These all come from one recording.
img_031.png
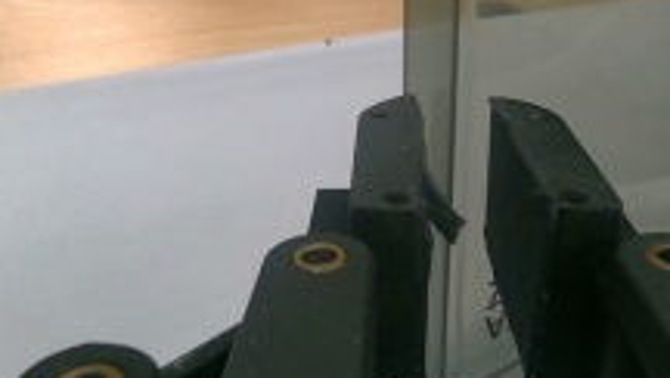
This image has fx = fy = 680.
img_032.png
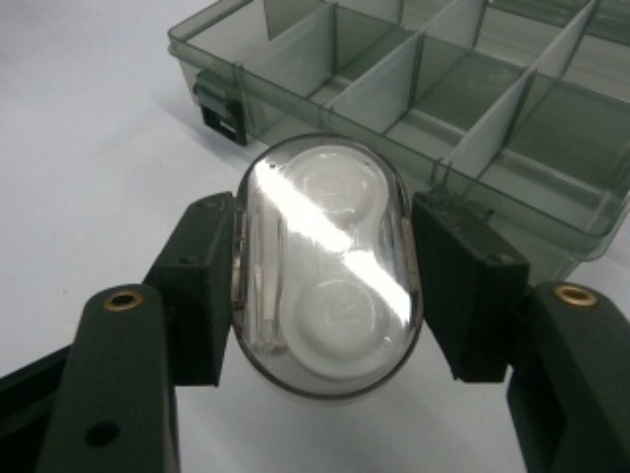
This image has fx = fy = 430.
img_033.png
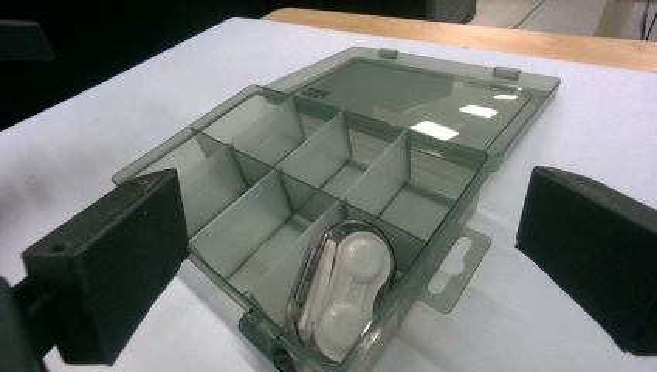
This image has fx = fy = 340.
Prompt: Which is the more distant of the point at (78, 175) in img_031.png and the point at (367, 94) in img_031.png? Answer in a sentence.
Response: That's the point at (367, 94) in img_031.png.

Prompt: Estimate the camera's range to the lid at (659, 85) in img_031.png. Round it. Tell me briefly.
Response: About 0.16 m from the camera.

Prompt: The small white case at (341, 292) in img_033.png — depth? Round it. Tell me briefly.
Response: 0.14 m.

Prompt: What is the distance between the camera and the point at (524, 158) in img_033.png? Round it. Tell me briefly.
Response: Close to 0.22 m.

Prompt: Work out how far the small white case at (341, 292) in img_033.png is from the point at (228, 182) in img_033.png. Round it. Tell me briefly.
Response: About 0.13 m, straight-line.

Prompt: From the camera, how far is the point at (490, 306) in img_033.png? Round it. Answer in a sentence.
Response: It's 0.16 m away.

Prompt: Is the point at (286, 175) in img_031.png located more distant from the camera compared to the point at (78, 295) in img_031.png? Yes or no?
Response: Yes

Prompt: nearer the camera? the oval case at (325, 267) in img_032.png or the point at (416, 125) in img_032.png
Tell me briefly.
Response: The oval case at (325, 267) in img_032.png, it seems.

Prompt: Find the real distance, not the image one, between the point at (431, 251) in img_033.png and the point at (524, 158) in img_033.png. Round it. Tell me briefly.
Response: Approximately 0.13 m.

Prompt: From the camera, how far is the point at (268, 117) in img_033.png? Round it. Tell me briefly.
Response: Roughly 0.24 m.

